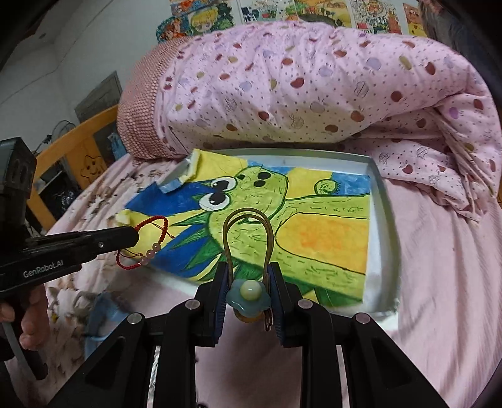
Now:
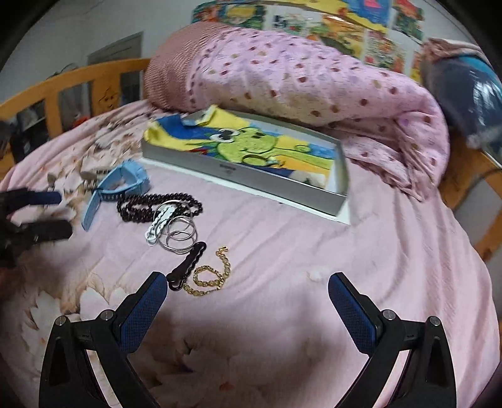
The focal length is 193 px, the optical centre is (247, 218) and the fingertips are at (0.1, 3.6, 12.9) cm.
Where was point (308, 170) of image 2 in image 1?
[339, 235]
